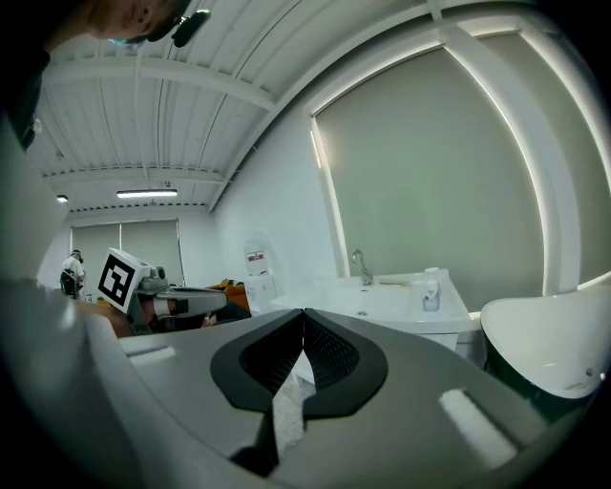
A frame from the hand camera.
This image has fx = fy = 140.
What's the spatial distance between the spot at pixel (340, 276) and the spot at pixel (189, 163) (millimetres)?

Best guess: 3049 millimetres.

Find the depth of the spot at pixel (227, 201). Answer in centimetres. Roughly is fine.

I'd estimate 289 centimetres.

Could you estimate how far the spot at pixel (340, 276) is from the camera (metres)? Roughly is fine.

About 1.15 metres.

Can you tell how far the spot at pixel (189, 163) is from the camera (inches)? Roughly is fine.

Depth: 79 inches.

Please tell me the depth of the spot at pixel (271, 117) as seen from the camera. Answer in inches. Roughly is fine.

Roughly 56 inches.

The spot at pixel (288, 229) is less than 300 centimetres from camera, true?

yes

